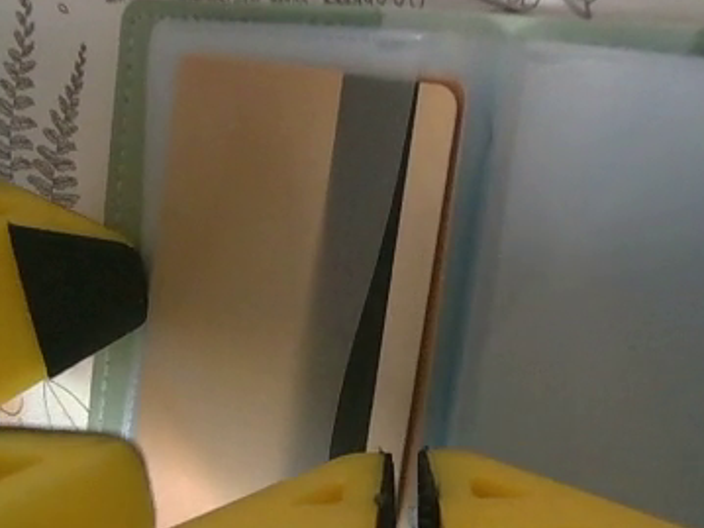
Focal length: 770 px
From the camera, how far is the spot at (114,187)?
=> 149 mm.
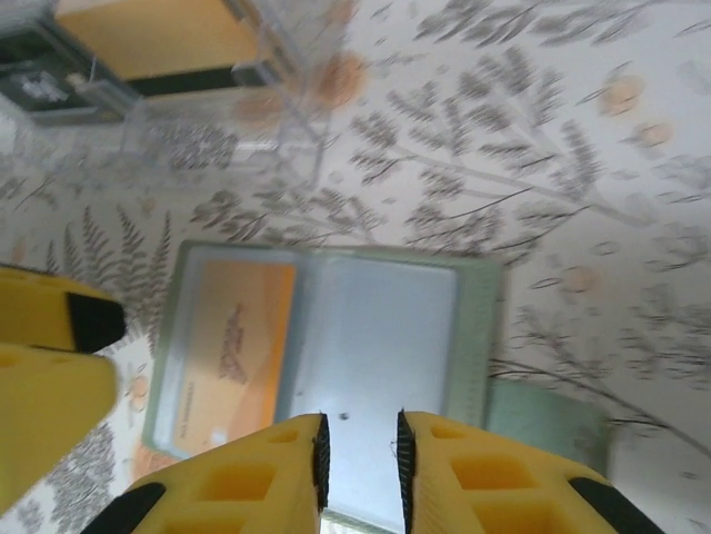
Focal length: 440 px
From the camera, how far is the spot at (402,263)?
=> 169 mm.
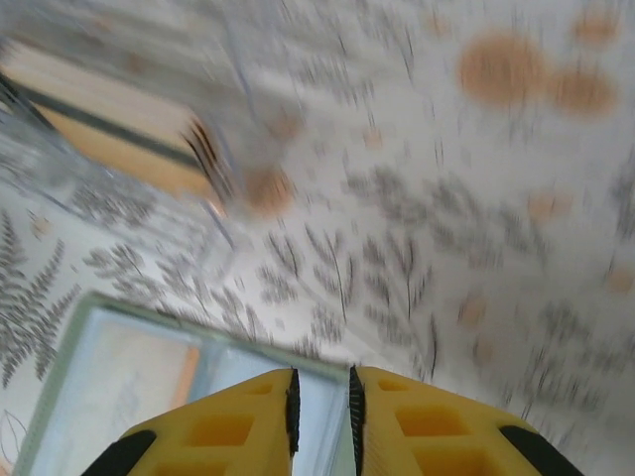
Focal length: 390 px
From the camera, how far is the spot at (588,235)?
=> 183 mm.
